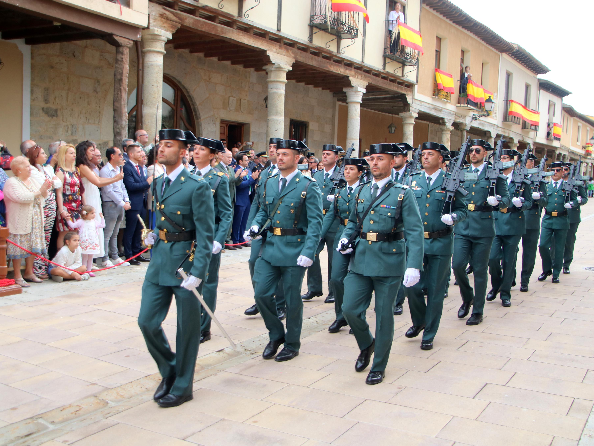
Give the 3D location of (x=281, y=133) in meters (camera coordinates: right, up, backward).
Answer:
(-0.39, 2.19, -13.60)

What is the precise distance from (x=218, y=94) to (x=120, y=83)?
596 cm

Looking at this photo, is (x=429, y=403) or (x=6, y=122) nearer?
(x=429, y=403)

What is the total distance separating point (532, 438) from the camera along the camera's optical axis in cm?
326

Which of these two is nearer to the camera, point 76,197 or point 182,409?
point 182,409

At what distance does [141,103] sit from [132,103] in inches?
87.0

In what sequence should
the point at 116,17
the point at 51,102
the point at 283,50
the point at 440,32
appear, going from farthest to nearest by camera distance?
the point at 440,32, the point at 283,50, the point at 51,102, the point at 116,17

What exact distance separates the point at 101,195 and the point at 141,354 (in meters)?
3.93

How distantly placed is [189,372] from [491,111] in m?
24.5

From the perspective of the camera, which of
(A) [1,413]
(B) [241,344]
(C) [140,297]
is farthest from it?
(C) [140,297]

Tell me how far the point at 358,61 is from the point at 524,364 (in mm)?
13210

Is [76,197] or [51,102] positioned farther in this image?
[51,102]

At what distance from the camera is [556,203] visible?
28.7 feet

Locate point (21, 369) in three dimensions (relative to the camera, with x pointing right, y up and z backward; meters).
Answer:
(-2.07, -1.10, -4.15)

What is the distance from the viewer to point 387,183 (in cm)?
429

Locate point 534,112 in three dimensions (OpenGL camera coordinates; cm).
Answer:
(1360, 630, -3175)

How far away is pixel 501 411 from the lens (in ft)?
12.0

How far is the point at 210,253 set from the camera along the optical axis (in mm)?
3672

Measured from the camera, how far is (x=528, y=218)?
7.84 meters

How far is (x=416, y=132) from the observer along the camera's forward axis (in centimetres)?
2697

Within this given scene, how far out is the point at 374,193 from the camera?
4.34 metres

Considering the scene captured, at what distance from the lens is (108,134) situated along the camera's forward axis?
11749 mm

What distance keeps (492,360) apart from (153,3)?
28.1 ft
